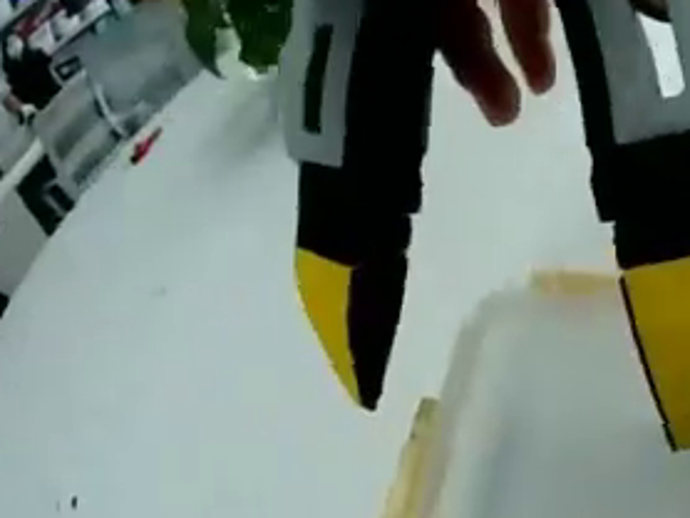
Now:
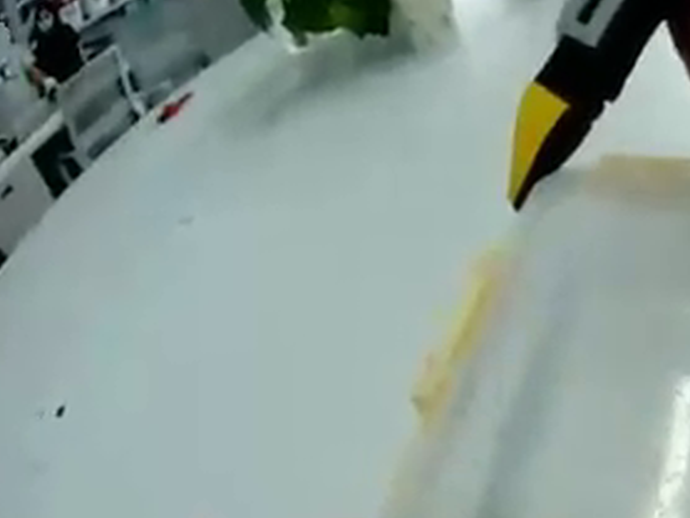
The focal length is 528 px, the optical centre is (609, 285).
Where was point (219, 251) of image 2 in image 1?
[198, 327]
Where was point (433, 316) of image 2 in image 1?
[402, 409]
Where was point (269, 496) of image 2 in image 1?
out of view
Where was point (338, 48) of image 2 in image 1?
hidden
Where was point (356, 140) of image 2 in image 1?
hidden
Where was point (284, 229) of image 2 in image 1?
[256, 303]
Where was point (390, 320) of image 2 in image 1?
[364, 414]
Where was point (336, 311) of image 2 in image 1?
[313, 402]
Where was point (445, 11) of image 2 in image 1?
hidden
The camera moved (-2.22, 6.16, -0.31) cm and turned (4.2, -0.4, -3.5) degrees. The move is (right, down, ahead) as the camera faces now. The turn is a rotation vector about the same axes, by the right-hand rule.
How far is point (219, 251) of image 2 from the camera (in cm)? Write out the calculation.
Match in image 1: (198, 327)
Lens distortion: too large to triangulate
Depth by eye ≈ 31.8 cm
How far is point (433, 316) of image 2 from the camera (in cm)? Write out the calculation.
Match in image 1: (402, 409)
Lens distortion: too large to triangulate
Depth by eye ≈ 25.6 cm
